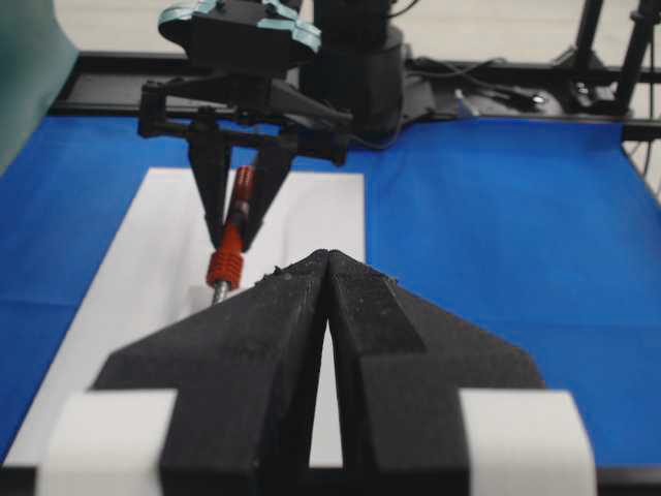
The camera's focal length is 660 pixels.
Distance of pixel (x=597, y=386) relative to pixel (x=181, y=66)?
A: 239 millimeters
B: 649 millimeters
C: 145 millimeters
D: 394 millimeters
B
Distance of pixel (x=27, y=389) relative to pixel (x=623, y=132)?
A: 1175 millimeters
B: 654 millimeters
B
Distance of pixel (x=171, y=146) relative to pixel (x=284, y=349)?
A: 670 millimeters
B: 1106 millimeters
A
Say the depth of pixel (x=181, y=66).
A: 555 millimeters
B: 866 millimeters
B
Does the camera see pixel (x=597, y=386) at a greater distance than pixel (x=284, y=349)?
A: Yes
B: No
A
Depth of pixel (x=171, y=146) from the viewer?
A: 705 millimeters
B: 331 millimeters
C: 1500 millimeters
D: 3194 millimeters
A
For this image, determine the depth of pixel (x=79, y=243).
A: 357 millimeters
B: 568 millimeters
B
